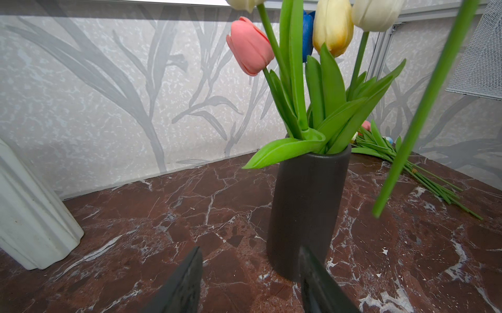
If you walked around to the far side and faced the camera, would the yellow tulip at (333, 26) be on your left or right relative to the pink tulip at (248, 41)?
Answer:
left
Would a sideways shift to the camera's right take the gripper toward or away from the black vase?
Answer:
toward
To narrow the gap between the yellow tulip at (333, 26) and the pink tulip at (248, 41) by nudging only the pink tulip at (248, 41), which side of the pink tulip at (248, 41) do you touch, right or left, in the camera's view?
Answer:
left
